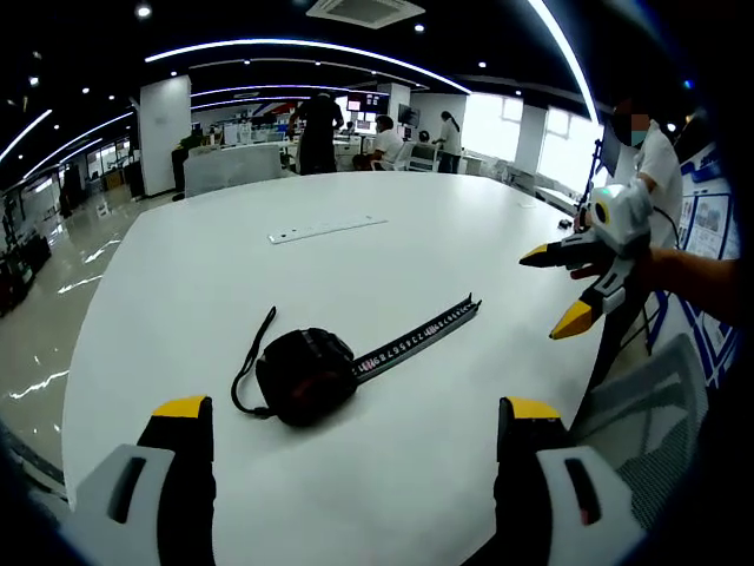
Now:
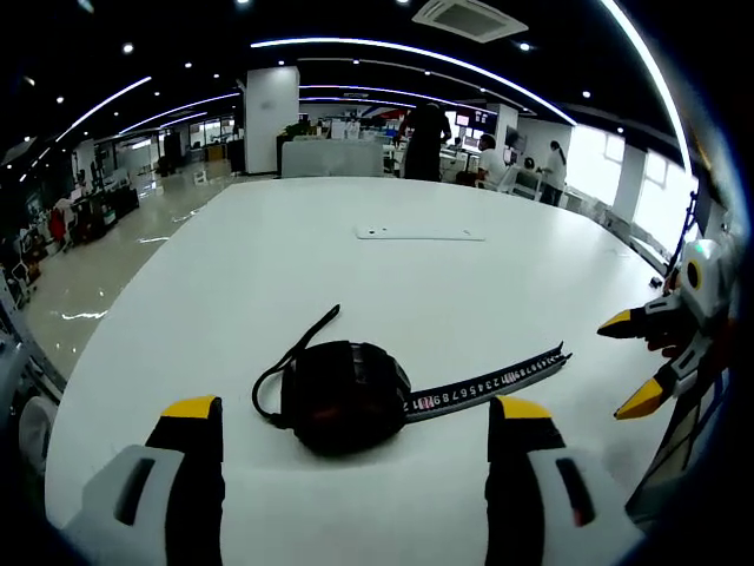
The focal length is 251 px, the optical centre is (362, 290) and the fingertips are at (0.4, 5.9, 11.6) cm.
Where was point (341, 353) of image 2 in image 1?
[297, 339]
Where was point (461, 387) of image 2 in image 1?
[392, 346]
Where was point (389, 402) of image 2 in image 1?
[343, 367]
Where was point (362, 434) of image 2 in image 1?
[328, 399]
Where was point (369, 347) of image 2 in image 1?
[314, 330]
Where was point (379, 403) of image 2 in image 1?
[336, 370]
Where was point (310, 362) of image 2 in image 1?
[275, 352]
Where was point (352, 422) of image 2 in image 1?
[317, 391]
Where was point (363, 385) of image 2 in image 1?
[321, 358]
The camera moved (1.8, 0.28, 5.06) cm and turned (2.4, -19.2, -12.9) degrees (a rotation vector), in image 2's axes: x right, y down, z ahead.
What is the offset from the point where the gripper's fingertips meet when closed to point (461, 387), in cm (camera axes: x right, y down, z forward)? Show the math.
Same point in image 1: (392, 346)
Lens distortion: too large to triangulate
Depth ≈ 21.5 cm
Right of the camera ≈ 9.5 cm
Down from the camera ≈ 9.3 cm
From the fingertips = (right, down, depth) − fingertips = (9.5, 9.3, 21.5) − (0.4, 5.9, 11.6) = (9.1, 3.4, 9.9) cm
Would the fingertips close on that exact spot? no
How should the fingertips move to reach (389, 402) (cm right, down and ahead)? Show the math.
Same point in image 1: (343, 367)
Lens distortion: too large to triangulate
Depth ≈ 14.8 cm
Right of the camera ≈ 1.7 cm
Down from the camera ≈ 7.1 cm
From the fingertips = (right, down, depth) − fingertips = (1.7, 7.1, 14.8) − (0.4, 5.9, 11.6) = (1.3, 1.2, 3.2) cm
Would the fingertips close on that exact spot? no
